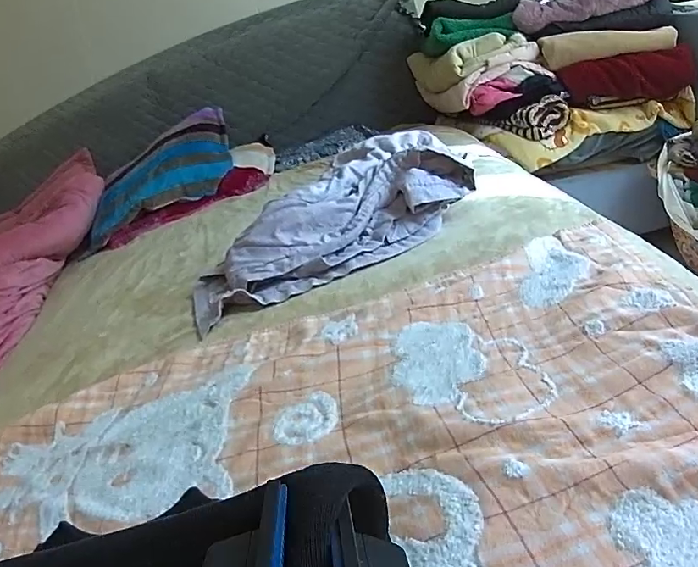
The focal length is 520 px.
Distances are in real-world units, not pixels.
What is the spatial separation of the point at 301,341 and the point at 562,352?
306mm

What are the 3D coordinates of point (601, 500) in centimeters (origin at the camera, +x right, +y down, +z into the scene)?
(16.6, 13.1, 28.5)

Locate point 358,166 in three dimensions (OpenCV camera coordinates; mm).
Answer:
(19, -210, 917)

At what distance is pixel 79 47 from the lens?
195.9cm

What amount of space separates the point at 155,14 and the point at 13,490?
2.104 m

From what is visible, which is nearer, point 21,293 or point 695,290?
point 695,290

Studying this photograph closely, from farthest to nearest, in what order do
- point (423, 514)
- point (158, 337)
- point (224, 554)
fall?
point (158, 337) → point (423, 514) → point (224, 554)

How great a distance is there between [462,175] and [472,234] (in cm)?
11.0

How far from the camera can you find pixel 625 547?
0.246m

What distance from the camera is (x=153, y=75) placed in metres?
1.900

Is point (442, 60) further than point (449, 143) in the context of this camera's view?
Yes

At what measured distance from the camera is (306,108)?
6.323 ft

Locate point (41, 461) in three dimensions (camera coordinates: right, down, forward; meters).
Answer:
(-0.378, 0.208, 0.531)

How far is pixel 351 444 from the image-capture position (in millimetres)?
420

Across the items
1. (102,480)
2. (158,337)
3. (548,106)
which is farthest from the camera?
(548,106)

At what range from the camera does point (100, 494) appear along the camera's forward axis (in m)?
0.441

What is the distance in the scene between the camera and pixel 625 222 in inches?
56.89

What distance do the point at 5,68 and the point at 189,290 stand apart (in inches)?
76.59

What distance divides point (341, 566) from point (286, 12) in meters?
2.207

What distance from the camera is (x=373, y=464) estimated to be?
15.32 inches

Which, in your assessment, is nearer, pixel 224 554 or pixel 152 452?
pixel 224 554

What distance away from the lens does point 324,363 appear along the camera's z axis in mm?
546

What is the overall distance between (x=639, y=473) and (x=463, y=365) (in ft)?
0.672
